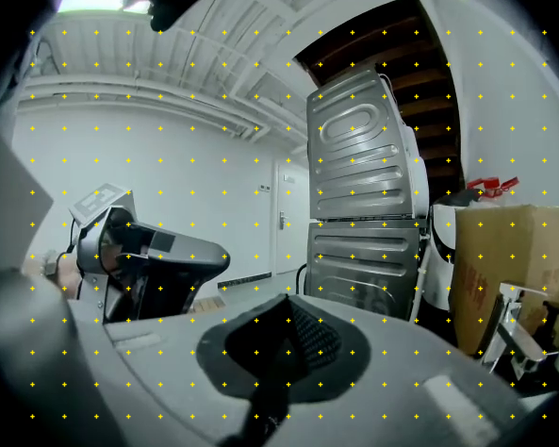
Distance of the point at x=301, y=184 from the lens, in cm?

306.8 centimeters

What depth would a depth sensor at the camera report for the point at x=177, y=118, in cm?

148.4 centimeters

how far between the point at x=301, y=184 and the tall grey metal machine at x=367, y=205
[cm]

264.7 centimeters

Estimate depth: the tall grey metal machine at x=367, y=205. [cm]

54.3 centimeters

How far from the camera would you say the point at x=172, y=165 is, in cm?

152.7 centimeters

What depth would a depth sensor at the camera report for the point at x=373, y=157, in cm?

51.4 centimeters

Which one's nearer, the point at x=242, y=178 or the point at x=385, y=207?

The point at x=385, y=207

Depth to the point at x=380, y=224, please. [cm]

49.8 centimeters

